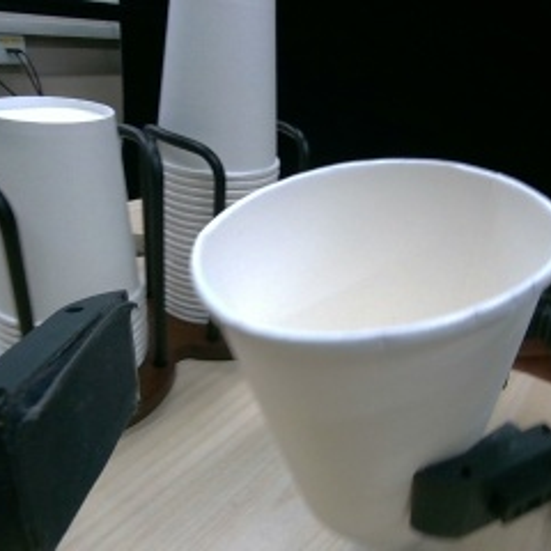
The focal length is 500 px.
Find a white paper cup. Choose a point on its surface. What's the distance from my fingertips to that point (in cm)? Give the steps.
Where the fingertips would meet: pixel (352, 308), depth ≈ 11.4 cm
White paper cup: pixel (375, 269), depth ≈ 14.6 cm
Ahead = object depth - fingertip depth = 14.6 - 11.4 = 3.2 cm
Right of the fingertips ≈ 1.0 cm
Down from the fingertips ≈ -0.9 cm
Straight-line distance = √(ahead² + right² + down²) = √(3.2² + 1.0² + (-0.9)²) = 3.5 cm
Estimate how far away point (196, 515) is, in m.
0.210
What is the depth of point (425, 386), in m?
0.097
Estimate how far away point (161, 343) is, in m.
0.267
